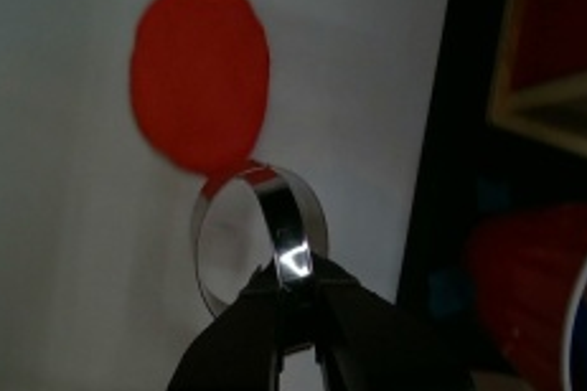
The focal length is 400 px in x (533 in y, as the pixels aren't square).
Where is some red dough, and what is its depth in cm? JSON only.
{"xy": [202, 57], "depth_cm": 22.8}
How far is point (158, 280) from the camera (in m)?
0.240
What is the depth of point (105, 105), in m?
0.232
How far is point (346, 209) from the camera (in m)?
0.257
